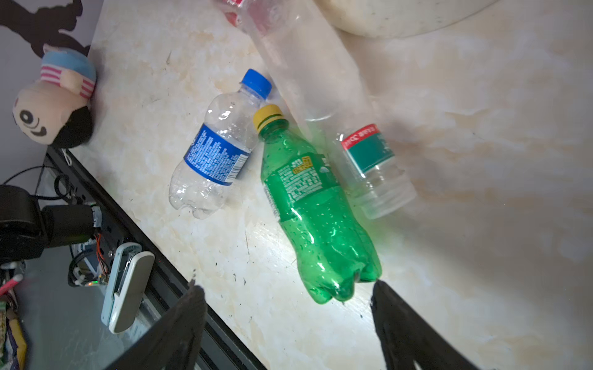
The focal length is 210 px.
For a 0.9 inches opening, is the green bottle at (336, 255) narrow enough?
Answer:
no
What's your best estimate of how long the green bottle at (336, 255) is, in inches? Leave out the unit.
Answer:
6.4
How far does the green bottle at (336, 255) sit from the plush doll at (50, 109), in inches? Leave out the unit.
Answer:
20.2
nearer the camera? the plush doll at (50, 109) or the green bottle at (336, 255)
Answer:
green bottle
